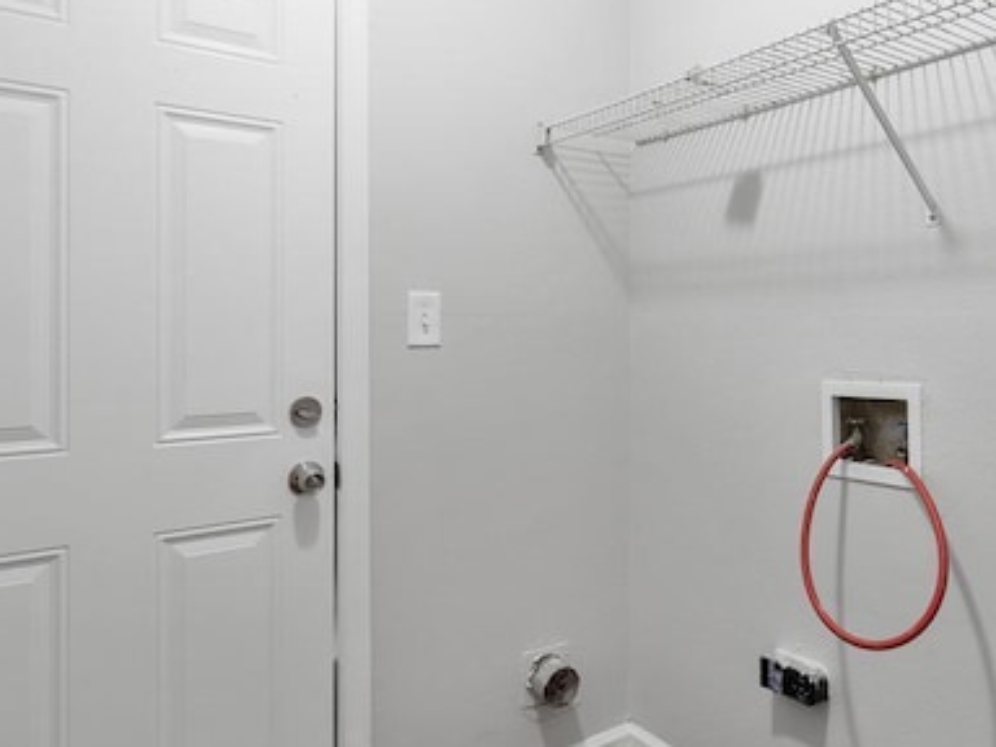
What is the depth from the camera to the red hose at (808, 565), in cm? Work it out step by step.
Edges: (853, 440), (853, 648)
Physical size parallel to the image plane: about 36.1 cm
Size in the image = 648 - 440 = 208 px
Focal length: about 800 px
Distance = focal length * physical size / size in the image = 800 * 36.1 / 208 = 138.8 cm
